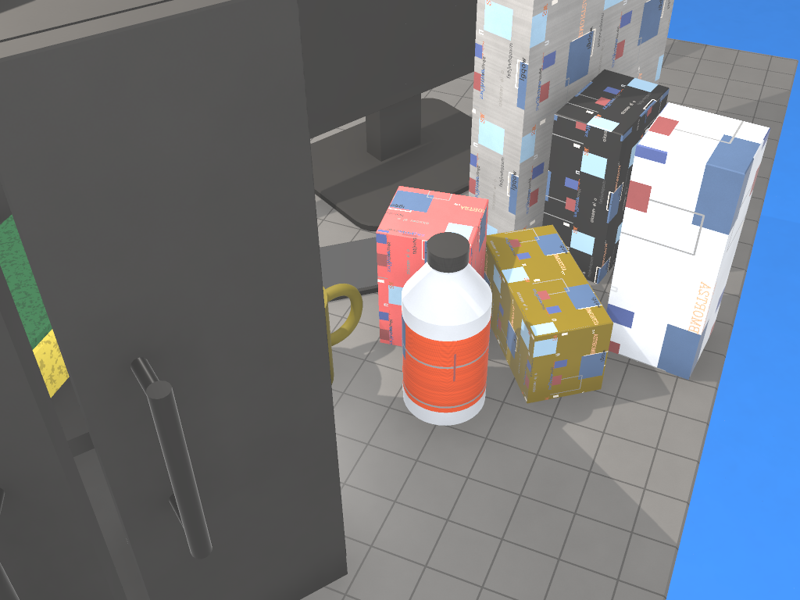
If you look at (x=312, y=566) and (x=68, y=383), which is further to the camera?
(x=312, y=566)

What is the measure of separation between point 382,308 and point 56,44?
0.471 metres

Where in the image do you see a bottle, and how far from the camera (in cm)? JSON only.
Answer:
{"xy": [445, 334], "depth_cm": 66.6}

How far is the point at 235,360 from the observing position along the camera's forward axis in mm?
457

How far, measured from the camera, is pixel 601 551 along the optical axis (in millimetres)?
643

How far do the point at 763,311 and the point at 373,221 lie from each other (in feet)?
4.138

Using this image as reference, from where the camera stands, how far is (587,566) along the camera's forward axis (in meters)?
0.634

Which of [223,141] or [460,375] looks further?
[460,375]

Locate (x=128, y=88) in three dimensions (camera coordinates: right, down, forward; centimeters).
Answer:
(-10.1, -7.9, 34.7)

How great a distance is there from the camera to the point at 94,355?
0.409 m

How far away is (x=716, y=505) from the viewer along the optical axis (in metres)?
1.550

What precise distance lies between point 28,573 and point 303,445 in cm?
16.3

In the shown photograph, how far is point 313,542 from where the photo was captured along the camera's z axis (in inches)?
23.03

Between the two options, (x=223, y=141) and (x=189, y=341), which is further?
(x=189, y=341)

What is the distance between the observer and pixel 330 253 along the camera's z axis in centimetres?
88.1

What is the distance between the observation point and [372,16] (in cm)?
87.2

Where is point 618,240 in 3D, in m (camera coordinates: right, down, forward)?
(0.200, -0.055, 0.855)

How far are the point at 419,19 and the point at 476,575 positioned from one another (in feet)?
1.773
